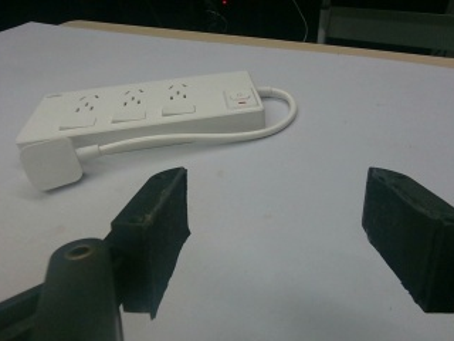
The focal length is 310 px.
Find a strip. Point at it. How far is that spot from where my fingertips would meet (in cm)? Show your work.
Where the fingertips would meet: pixel (272, 188), depth ≈ 11.2 cm
Strip: pixel (145, 107), depth ≈ 28.7 cm
Forward = object depth - fingertip depth = 28.7 - 11.2 = 17.5 cm
Right of the fingertips ≈ -10.4 cm
Down from the fingertips ≈ -6.5 cm
Straight-line distance = √(forward² + right² + down²) = √(17.5² + (-10.4)² + (-6.5)²) = 21.4 cm
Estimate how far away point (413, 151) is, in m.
0.262
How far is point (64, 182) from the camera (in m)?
0.239
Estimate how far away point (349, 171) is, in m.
0.246
